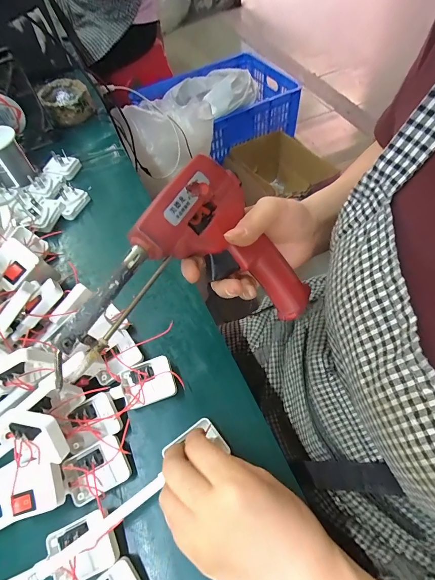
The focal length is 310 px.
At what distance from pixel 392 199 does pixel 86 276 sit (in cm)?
32.6

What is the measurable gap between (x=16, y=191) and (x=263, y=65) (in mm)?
1330

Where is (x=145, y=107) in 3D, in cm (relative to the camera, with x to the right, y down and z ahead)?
(-18.8, -47.4, 84.0)

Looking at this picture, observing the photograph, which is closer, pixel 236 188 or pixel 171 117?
pixel 236 188

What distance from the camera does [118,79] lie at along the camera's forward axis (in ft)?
4.225

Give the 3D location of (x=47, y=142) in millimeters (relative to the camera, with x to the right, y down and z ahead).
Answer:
(-277, -238, 518)

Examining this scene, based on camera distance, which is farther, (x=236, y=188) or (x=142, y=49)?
(x=142, y=49)

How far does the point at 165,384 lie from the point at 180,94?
1.365 meters

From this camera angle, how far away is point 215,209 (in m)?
0.236

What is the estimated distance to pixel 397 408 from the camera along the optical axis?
16.4 cm

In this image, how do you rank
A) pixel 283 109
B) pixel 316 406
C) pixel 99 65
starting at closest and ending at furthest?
pixel 316 406
pixel 99 65
pixel 283 109

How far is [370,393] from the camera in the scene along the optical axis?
18.3 cm

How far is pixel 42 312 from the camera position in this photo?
0.972 feet

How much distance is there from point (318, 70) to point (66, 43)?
2.104m

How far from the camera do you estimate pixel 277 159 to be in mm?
1390

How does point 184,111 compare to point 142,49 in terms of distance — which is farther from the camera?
point 142,49

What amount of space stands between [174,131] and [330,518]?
871 mm

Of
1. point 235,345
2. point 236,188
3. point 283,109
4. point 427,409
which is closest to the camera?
point 427,409

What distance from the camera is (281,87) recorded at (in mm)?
1283

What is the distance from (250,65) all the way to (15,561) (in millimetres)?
1662

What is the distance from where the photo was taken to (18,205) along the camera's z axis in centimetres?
43.1

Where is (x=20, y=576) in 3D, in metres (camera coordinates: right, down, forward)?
(-0.144, 0.210, 0.216)

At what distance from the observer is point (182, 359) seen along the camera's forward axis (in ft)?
1.028
